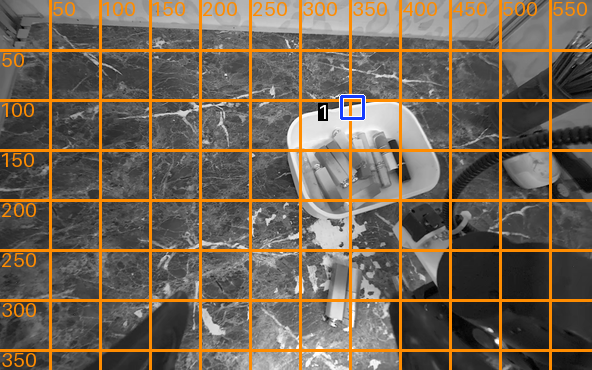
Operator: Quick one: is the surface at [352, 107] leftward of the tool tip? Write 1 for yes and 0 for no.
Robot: 0
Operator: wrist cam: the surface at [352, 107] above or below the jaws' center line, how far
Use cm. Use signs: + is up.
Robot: +3.8
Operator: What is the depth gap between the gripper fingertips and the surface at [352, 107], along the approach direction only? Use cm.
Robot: 30.9
